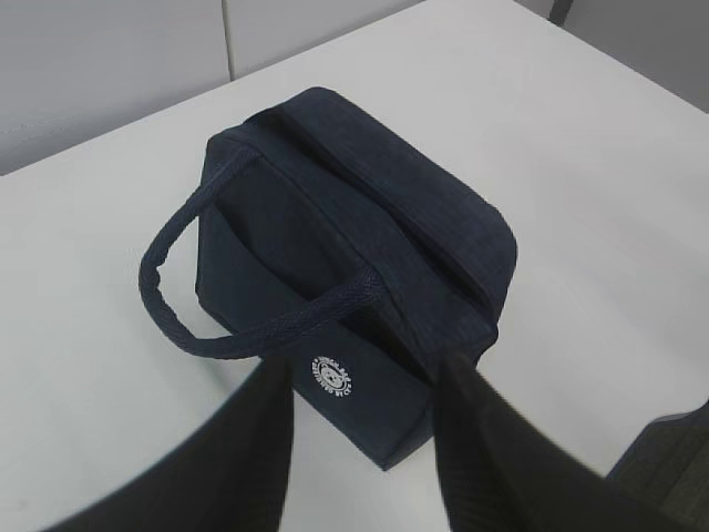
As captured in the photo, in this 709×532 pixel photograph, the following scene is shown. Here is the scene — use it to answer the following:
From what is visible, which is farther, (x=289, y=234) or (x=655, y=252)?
(x=655, y=252)

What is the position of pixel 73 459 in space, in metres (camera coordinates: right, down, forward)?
(-0.203, 0.153, 0.397)

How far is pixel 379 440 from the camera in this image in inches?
15.41

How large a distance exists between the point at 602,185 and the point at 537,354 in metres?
0.240

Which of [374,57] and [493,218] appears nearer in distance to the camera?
[493,218]

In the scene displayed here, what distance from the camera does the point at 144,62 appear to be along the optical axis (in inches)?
22.71

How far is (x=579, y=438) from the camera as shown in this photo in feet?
1.439

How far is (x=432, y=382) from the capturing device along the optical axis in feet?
1.015

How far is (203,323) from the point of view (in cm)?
47.1

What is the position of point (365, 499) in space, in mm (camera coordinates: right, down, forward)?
(7, 182, 396)

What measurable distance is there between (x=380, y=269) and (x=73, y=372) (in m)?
0.286

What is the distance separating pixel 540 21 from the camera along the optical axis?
2.650 ft

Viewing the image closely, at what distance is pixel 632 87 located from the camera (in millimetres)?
728

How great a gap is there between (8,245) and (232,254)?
0.253 metres

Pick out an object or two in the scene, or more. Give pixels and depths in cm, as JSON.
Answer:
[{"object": "small white round logo", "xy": [334, 374], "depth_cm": 37.6}]

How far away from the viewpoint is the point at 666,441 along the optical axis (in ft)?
1.467

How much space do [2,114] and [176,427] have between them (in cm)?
34.7

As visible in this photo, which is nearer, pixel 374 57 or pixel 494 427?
pixel 494 427
